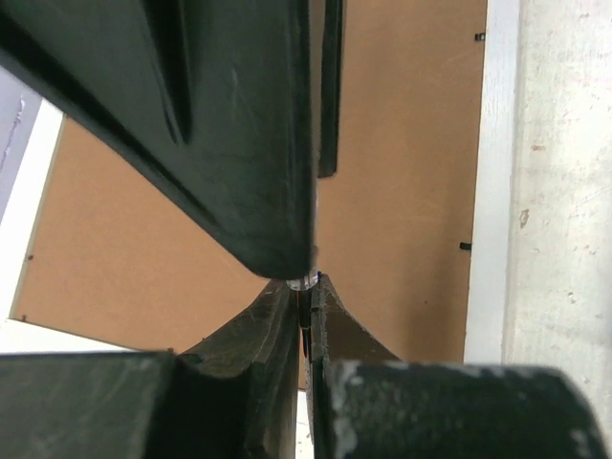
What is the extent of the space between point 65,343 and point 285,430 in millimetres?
330

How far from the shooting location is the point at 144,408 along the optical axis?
32 millimetres

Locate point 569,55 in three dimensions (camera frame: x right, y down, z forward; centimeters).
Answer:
(15.4, -10.1, 23.6)

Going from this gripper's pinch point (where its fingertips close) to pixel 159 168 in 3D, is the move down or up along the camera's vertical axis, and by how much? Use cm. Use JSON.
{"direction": "up", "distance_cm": 3.0}

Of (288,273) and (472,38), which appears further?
(472,38)

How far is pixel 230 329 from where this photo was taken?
0.302ft

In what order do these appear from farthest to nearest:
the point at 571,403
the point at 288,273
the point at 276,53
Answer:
the point at 288,273, the point at 276,53, the point at 571,403

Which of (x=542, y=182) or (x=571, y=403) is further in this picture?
(x=542, y=182)

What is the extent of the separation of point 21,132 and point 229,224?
1.866 ft

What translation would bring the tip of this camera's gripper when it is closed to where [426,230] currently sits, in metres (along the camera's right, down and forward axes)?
(0.068, -0.018, 0.081)

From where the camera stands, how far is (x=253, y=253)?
83 mm

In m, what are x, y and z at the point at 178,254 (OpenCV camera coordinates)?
(-0.096, 0.019, 0.315)

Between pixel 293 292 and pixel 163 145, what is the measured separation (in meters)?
0.061

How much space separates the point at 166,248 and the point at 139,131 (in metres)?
0.263

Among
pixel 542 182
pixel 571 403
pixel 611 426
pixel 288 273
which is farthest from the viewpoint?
pixel 542 182

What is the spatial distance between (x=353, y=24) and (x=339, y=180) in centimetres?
11.5

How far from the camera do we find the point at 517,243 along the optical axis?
0.225 m

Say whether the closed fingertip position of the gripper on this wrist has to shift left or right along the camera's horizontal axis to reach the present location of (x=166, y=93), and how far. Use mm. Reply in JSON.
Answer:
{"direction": "left", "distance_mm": 22}

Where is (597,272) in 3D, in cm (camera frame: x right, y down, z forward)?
(14.9, 2.2, 20.5)

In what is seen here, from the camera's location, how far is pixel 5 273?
0.458 metres

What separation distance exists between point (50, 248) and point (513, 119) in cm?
40.4

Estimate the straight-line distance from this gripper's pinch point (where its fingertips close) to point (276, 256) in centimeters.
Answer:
6.8

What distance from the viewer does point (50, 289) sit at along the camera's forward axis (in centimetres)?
38.3

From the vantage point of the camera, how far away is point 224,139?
7.2cm

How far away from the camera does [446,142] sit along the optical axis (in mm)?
237

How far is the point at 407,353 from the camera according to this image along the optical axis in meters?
0.219

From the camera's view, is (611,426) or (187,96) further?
(611,426)
